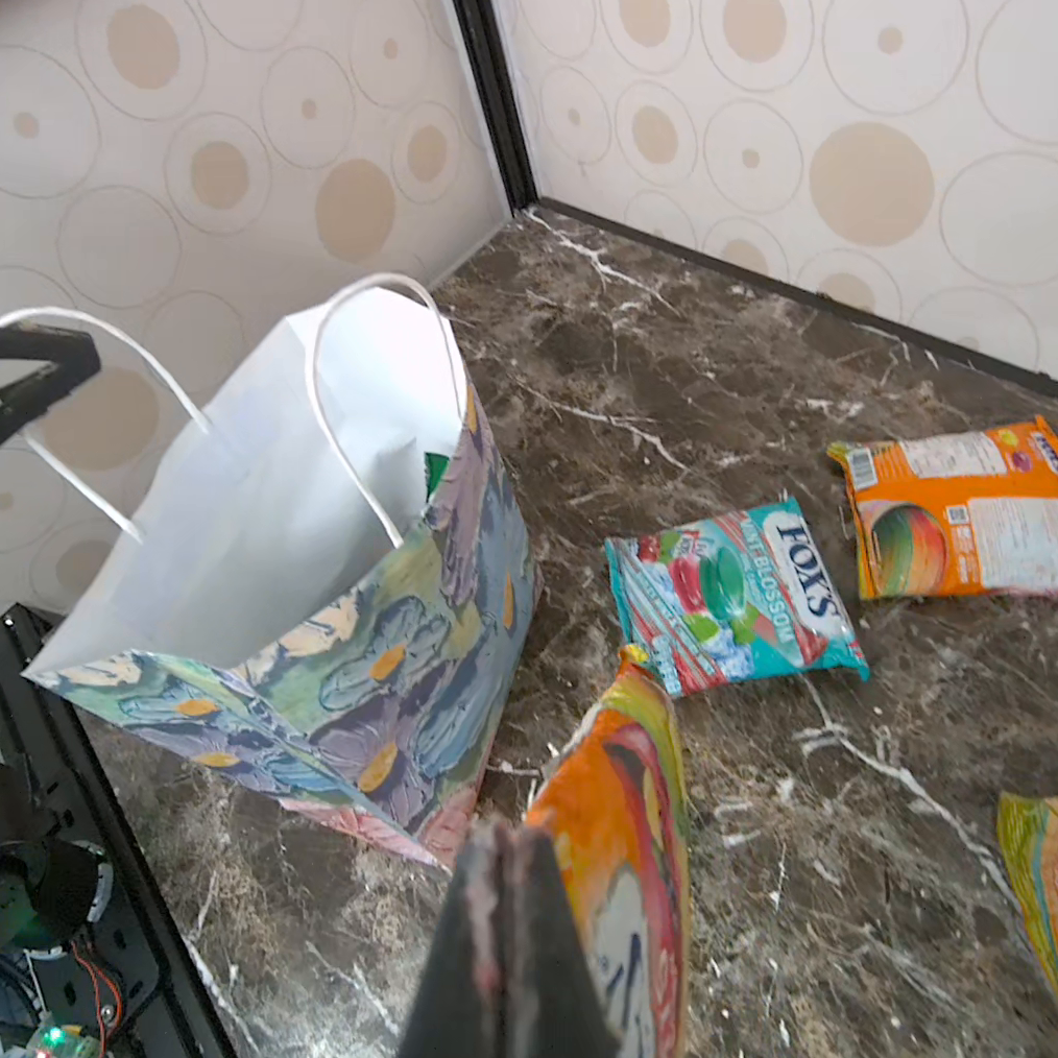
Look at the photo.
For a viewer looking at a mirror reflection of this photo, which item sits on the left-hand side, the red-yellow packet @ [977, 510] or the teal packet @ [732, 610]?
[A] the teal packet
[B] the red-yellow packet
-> [B] the red-yellow packet
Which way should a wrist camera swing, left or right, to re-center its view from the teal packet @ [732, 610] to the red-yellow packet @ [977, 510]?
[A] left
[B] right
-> [B] right
